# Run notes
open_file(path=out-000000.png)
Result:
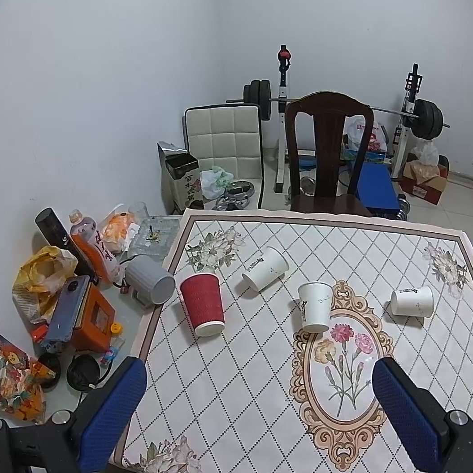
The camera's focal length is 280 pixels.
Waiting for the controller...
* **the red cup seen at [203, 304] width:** 7.7 cm
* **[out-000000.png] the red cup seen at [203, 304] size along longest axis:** 12.6 cm
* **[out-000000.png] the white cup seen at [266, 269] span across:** 6.1 cm
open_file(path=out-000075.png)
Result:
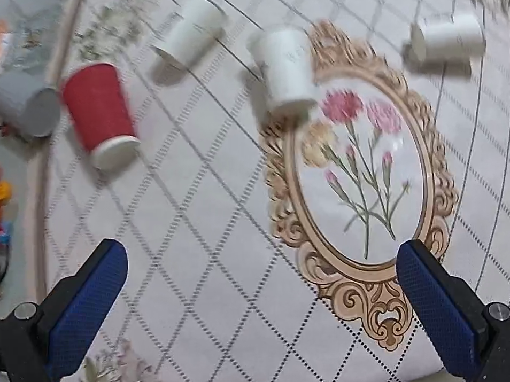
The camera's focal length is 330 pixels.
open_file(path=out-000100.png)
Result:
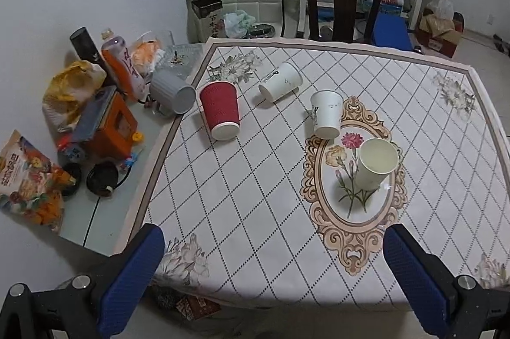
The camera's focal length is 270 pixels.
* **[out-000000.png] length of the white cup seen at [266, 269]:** 10.0 cm
